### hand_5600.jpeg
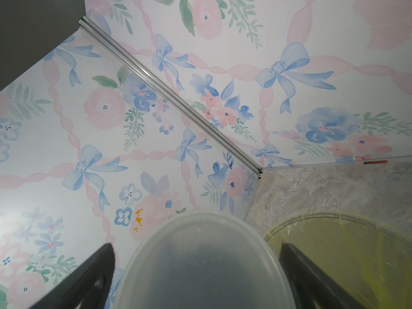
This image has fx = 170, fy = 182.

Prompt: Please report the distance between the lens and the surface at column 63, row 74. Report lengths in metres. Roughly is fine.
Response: 0.55 m

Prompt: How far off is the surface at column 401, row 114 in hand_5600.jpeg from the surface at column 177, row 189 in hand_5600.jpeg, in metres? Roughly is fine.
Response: 0.67 m

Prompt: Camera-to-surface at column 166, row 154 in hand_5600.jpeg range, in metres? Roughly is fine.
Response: 0.70 m

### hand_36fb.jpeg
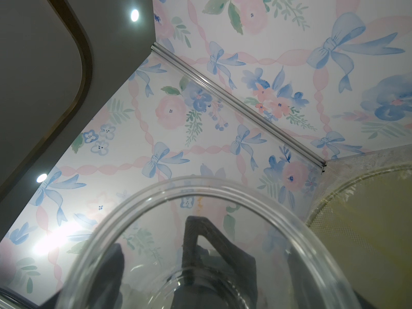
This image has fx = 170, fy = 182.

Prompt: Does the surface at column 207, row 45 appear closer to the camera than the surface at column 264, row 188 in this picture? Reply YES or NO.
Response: YES

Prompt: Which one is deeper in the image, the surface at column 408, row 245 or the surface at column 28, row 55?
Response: the surface at column 28, row 55

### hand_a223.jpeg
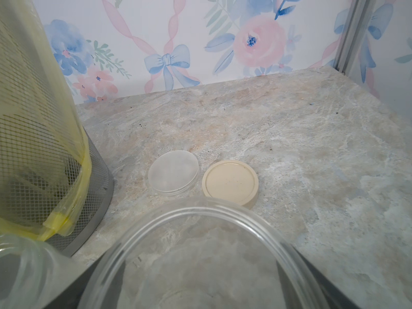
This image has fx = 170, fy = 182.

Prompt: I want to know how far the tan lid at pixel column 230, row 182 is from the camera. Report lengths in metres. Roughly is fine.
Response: 0.25 m

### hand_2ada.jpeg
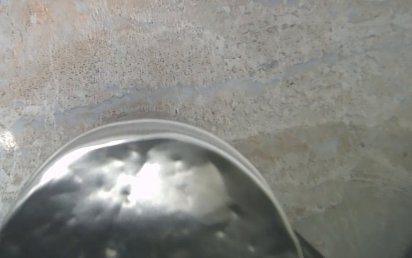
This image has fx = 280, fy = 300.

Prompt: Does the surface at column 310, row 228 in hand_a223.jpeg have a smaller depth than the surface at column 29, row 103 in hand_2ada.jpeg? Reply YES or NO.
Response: NO

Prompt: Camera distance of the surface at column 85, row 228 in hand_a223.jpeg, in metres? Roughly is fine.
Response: 0.23 m

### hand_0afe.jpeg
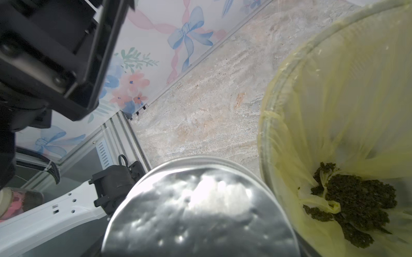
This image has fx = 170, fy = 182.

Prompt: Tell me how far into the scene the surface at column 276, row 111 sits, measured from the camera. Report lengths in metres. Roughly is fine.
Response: 0.16 m

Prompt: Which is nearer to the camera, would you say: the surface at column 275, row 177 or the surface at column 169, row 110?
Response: the surface at column 275, row 177

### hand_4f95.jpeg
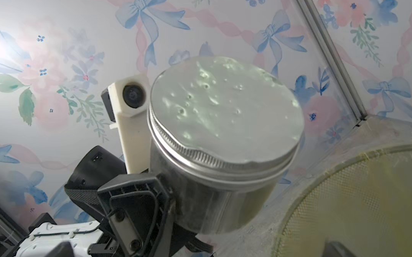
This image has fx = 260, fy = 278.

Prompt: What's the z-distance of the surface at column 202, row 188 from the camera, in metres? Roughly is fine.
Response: 0.13 m

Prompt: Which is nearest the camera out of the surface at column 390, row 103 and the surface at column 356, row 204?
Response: the surface at column 356, row 204

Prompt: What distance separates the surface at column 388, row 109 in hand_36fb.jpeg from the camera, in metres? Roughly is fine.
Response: 0.47 m

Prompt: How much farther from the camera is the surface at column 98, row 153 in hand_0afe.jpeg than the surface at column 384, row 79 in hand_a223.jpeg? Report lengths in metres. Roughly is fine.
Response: 0.18 m

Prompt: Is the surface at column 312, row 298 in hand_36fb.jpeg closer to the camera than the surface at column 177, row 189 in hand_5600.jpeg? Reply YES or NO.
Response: YES

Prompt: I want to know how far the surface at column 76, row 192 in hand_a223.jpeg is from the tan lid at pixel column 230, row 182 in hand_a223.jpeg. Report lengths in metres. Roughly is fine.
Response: 0.19 m

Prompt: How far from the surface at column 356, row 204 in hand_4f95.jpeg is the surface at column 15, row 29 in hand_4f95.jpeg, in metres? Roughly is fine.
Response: 0.74 m

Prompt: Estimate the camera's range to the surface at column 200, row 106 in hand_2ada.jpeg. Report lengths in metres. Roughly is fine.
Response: 0.14 m

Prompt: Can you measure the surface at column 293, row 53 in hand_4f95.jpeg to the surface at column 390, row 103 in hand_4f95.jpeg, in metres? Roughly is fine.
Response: 0.31 m

